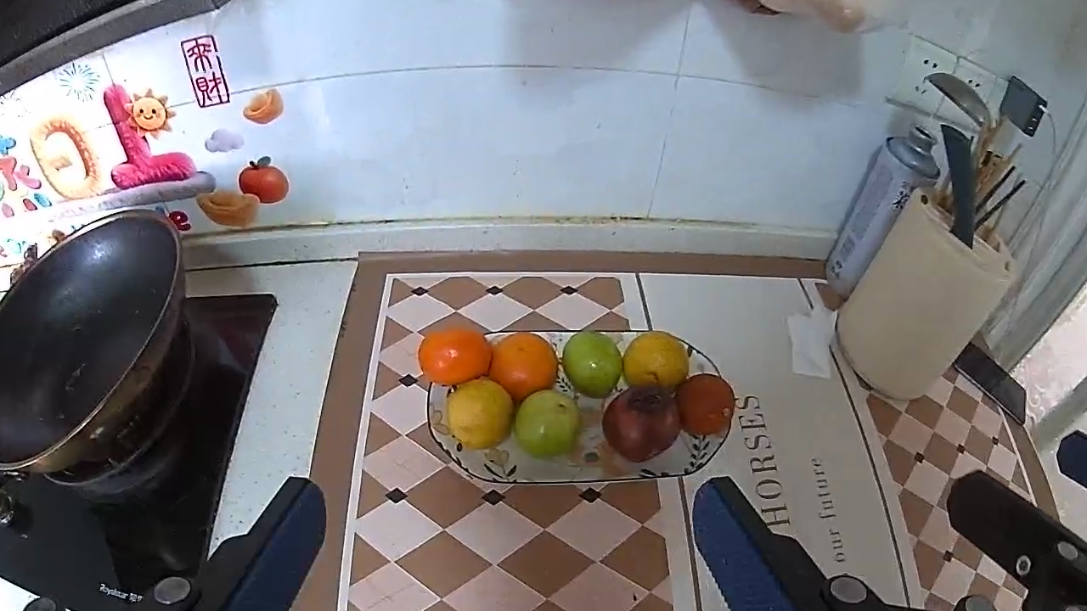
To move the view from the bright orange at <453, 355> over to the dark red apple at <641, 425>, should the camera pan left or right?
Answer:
Right
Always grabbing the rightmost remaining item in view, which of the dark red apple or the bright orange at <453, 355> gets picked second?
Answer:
The bright orange
